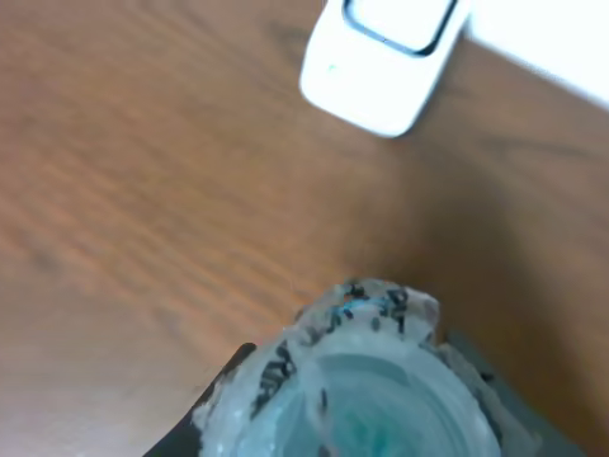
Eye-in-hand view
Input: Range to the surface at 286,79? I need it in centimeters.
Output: Somewhere near 31.9 cm.
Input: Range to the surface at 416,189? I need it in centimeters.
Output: Somewhere near 30.5 cm.
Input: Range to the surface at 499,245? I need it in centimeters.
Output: Somewhere near 29.9 cm.
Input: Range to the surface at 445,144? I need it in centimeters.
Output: Somewhere near 32.4 cm.
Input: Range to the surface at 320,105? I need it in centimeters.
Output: Somewhere near 31.2 cm.
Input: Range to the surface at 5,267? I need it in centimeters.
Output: Somewhere near 25.0 cm.
